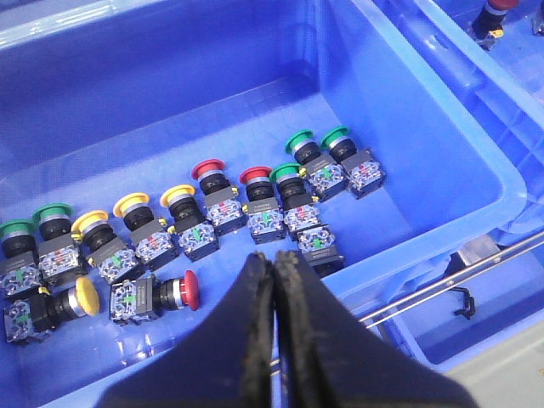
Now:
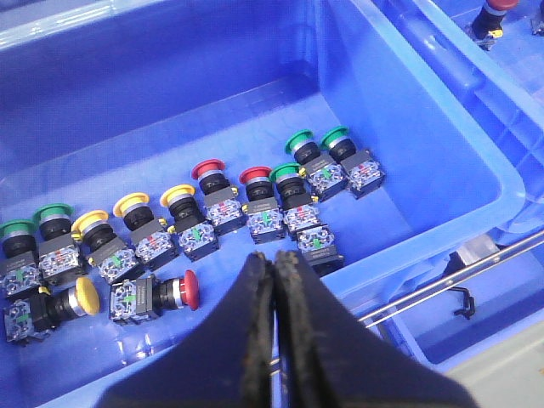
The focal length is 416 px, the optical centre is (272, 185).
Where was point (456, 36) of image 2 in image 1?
[457, 36]
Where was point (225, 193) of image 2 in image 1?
[225, 193]
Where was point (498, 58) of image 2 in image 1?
[499, 57]
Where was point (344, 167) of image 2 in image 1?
[345, 167]
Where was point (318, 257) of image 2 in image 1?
[318, 258]
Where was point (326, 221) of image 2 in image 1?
[327, 221]
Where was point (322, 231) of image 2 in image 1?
[322, 231]
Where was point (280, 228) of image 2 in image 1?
[280, 228]
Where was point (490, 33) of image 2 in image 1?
[490, 33]
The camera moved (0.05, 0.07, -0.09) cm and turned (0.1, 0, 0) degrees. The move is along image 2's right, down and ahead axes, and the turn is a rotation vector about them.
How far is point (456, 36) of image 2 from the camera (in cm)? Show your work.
Match in image 1: (457, 36)
Lens distortion: small
Corrected for the turn = (457, 36) rotated by (-0.1, 0, 0) degrees = (457, 37)
Shift in x = 457 − 456 = 1 px, too small to triangulate
Depth by eye ≈ 35.2 cm
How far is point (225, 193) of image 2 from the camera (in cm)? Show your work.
Match in image 1: (225, 193)
Lens distortion: small
Corrected for the turn = (225, 193) rotated by (-0.1, 0, 0) degrees = (225, 194)
Shift in y = 194 − 193 = 1 px, too small to triangulate
Depth by eye ≈ 43.8 cm
